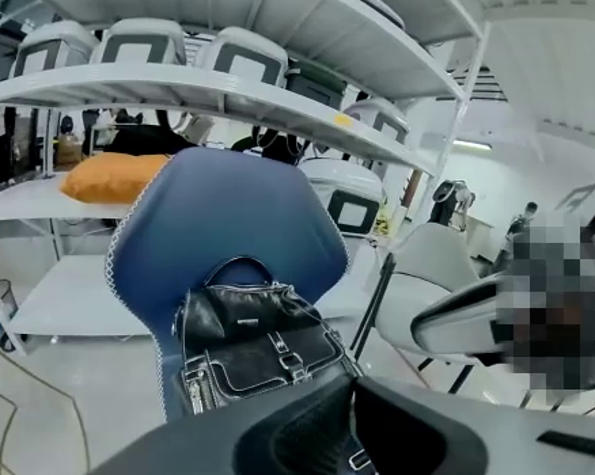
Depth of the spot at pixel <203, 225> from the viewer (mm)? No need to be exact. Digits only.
368
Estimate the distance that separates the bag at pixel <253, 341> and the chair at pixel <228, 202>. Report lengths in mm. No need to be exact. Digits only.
251
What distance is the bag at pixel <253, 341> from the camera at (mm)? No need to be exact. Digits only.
258
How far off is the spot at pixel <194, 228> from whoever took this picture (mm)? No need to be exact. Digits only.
359
